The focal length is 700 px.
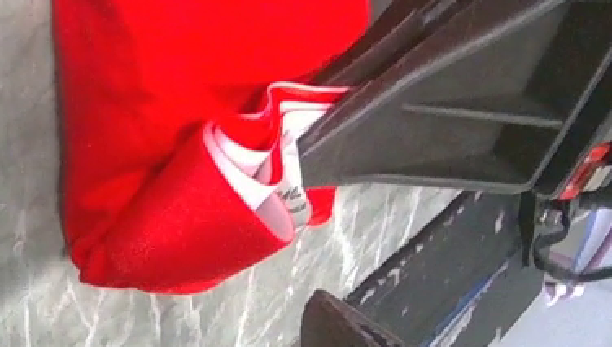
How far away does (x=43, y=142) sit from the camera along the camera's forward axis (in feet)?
0.491

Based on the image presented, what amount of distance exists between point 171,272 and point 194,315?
0.176ft

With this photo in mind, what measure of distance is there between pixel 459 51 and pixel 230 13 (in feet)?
0.206

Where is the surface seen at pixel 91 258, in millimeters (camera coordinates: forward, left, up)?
(159, 50, -20)

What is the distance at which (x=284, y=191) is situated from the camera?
17.5cm

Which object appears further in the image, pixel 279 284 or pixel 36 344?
pixel 279 284

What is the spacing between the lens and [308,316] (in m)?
0.141

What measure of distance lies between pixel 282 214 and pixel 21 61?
0.221ft

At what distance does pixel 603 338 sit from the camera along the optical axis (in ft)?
2.482

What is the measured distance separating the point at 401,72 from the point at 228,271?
0.070m

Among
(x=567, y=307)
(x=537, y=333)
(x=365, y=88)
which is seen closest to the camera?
(x=365, y=88)

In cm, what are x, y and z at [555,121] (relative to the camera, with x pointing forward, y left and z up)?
(21.3, -6.7, 1.4)

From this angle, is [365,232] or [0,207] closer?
[0,207]

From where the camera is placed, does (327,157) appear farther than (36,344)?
Yes

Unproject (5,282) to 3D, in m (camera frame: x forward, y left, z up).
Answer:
(0.149, 0.068, -0.025)

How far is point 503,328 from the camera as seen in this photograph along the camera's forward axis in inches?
18.05

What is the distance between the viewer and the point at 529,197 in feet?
1.393

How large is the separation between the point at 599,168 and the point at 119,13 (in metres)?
0.149

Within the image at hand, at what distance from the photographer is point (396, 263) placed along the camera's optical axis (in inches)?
12.52

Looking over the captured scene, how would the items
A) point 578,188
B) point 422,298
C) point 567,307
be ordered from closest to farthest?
point 578,188
point 422,298
point 567,307

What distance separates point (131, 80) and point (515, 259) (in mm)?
340

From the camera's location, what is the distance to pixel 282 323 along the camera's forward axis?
0.252 meters

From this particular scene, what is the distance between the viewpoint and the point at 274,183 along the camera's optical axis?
6.65 inches
